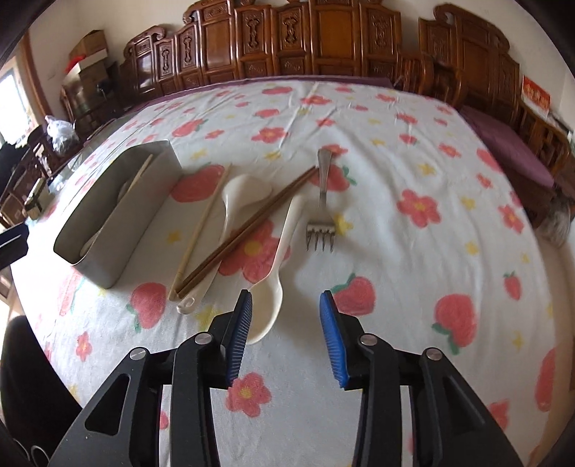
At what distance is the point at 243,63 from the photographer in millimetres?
1018

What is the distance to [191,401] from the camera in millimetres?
45

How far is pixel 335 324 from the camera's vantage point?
8.6cm

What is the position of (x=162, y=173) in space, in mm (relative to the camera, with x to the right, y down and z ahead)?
(-159, -78, 247)

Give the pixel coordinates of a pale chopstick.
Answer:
(202, 222)

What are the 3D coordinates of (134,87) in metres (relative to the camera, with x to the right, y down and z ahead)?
(-1.255, -1.233, 1.219)

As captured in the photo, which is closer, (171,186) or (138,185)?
(138,185)

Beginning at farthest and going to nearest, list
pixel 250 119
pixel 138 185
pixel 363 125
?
pixel 250 119, pixel 363 125, pixel 138 185

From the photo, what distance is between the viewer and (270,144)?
1.020 feet

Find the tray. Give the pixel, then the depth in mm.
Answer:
(120, 230), 190 mm

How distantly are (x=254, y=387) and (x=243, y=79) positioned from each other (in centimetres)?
144.2

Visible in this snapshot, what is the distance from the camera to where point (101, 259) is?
0.166m

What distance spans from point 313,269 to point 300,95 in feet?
1.440

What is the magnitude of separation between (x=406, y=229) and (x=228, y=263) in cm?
17.2

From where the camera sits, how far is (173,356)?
0.216 feet

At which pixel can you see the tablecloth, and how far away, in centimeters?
(413, 251), 18.2 centimeters

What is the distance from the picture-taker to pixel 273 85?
0.527m

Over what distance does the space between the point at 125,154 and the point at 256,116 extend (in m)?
0.250

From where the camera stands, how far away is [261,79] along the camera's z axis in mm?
1000

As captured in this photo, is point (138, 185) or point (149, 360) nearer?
point (149, 360)

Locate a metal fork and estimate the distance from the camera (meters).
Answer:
(321, 200), 0.229 meters
